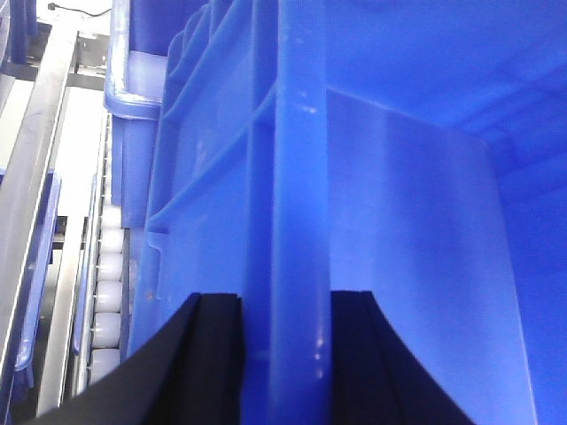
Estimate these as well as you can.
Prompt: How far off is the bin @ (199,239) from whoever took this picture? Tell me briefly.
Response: About 19.2 cm.

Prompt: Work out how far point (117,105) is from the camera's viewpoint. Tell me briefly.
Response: It's about 33.7 cm away.

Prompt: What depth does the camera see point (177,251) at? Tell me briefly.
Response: Point (177,251) sits about 22.6 cm away.

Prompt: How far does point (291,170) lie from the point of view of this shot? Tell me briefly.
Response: It's roughly 10.0 cm from the lens.

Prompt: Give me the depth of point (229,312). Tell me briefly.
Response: About 9.8 cm.

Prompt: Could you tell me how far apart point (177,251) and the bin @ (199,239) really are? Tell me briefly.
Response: About 3.9 cm.

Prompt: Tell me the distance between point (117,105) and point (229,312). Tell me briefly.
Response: About 28.2 cm.

